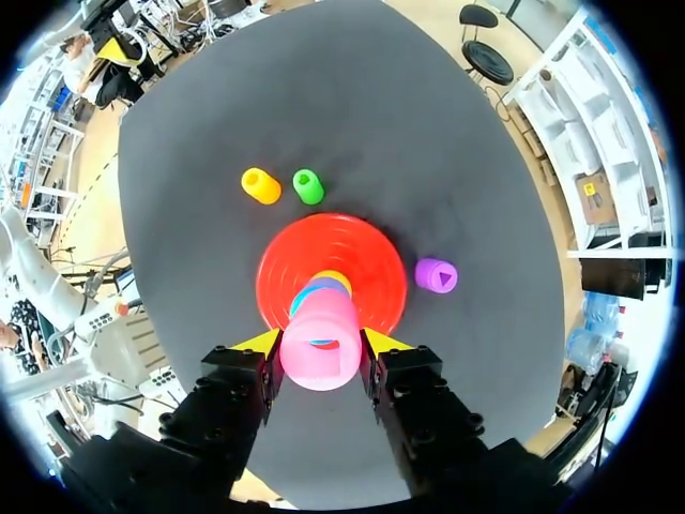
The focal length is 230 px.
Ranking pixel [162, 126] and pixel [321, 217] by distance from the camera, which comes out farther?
pixel [162, 126]

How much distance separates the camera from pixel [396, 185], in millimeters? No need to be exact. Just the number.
257

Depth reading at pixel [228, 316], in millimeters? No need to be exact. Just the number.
270

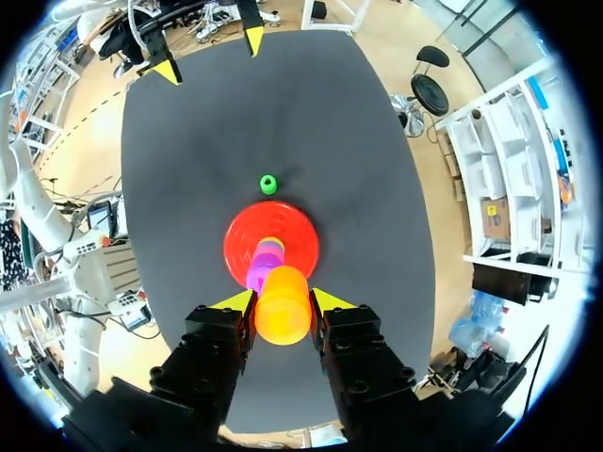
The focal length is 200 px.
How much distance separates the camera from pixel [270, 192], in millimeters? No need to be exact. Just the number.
344

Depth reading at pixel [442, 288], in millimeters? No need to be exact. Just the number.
1162

